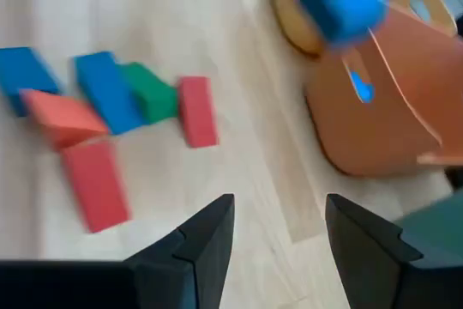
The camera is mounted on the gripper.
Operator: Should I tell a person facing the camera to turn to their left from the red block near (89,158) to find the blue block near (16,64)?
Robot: No
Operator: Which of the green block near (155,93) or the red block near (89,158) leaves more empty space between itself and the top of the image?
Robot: The red block
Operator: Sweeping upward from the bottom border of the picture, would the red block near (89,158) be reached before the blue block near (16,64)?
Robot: Yes
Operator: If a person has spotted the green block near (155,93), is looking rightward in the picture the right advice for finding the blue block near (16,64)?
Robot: No
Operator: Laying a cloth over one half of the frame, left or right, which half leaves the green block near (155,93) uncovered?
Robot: Right
